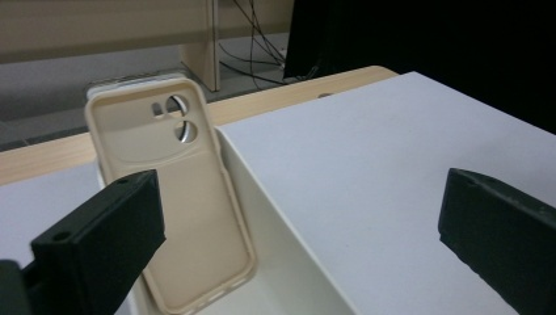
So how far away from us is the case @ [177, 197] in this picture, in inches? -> about 9.2 inches
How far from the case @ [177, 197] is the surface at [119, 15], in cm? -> about 144.9 centimetres
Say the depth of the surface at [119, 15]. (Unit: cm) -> about 131.9 centimetres
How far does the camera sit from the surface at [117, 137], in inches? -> about 8.1 inches
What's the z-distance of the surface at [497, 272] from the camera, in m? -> about 0.071 metres
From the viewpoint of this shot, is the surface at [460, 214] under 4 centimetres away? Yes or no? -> no
